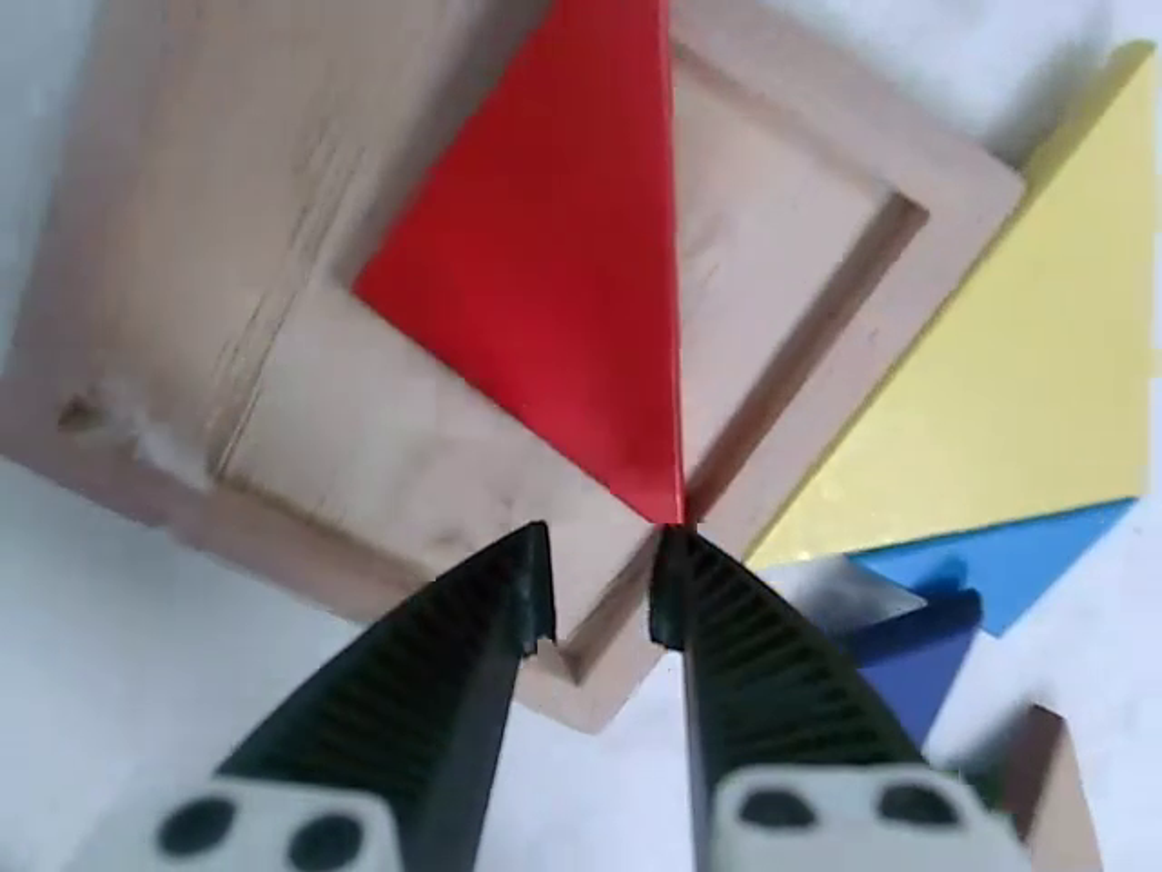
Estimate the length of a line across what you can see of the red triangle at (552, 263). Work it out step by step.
Real size ≈ 5.0 cm
Opposite edges: (363, 270), (675, 260)
Size in the image = √((675 - 363)² + (270 - 260)²) = 312 px
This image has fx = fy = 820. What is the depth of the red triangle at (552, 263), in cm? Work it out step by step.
Depth = focal length · real size / size in the image = 820 · 5.0 / 312 = 13.1 cm
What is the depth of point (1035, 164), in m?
0.122
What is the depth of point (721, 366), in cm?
13.8
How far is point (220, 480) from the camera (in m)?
0.151
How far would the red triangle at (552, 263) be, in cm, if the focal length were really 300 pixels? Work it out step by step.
Depth = focal length · real size / size in the image = 300 · 5.0 / 312 = 4.8 cm
